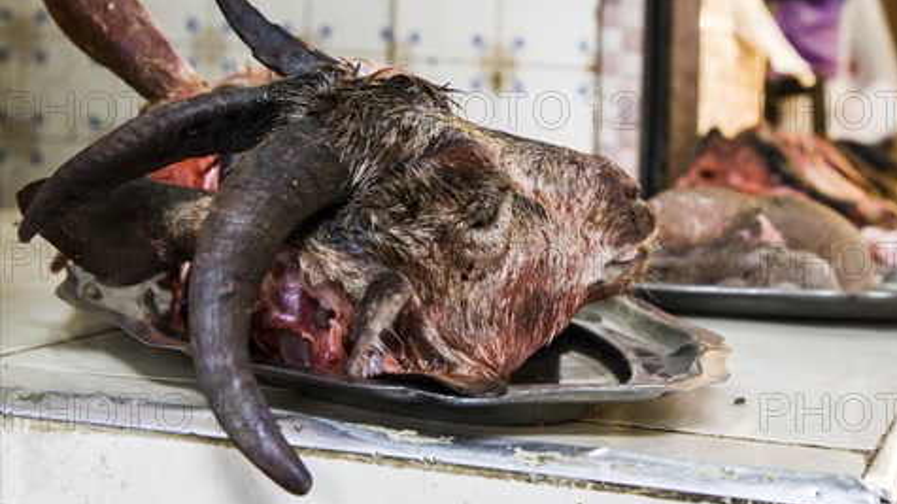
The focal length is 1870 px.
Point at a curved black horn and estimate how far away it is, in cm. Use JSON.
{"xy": [242, 270], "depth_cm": 104.9}
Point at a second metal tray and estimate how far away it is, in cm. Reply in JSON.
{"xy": [826, 301], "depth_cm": 158.3}
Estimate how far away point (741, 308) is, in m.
1.605
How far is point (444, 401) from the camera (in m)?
1.108
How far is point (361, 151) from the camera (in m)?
1.149
